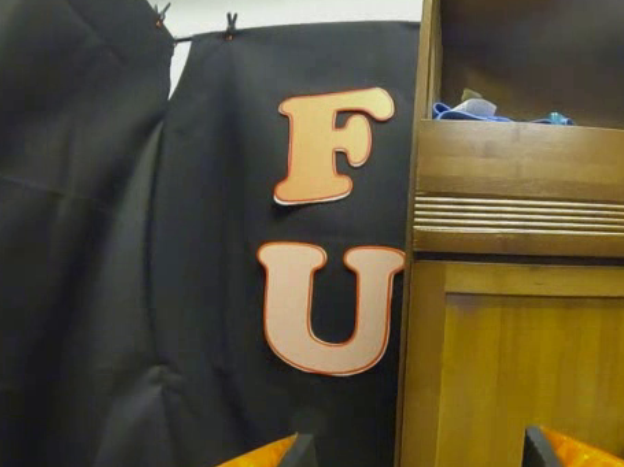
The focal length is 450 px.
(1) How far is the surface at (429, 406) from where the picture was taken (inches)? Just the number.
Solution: 14.0
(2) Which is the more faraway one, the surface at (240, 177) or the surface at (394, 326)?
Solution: surface at (240, 177)
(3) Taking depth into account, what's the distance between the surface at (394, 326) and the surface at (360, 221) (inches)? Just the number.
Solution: 9.8
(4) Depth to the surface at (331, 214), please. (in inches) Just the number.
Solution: 35.8
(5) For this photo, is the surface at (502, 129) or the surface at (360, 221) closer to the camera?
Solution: surface at (502, 129)
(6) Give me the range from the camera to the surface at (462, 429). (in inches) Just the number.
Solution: 13.5
